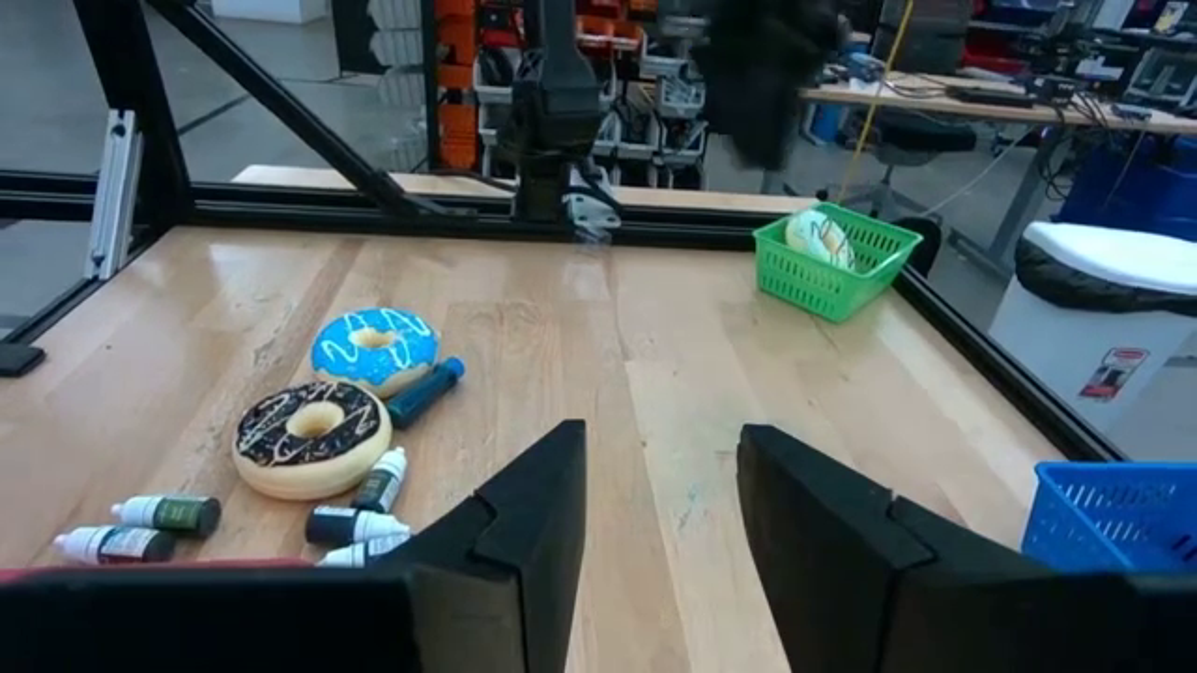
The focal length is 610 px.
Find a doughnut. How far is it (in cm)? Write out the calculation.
Pixel: (313, 432)
Edge pixels: (234, 440), (389, 440)
Apparent size = 389 − 234 = 155 px
Actual size ≈ 8.0 cm
Depth = focal length × actual size / apparent size = 610 × 8.0 / 155 = 31.5 cm
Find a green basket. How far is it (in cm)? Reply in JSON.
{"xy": [825, 288], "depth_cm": 53.1}
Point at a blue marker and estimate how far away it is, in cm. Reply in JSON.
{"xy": [421, 393], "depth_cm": 38.7}
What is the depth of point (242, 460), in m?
0.316
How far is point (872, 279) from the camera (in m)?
0.527
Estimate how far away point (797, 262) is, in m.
0.536
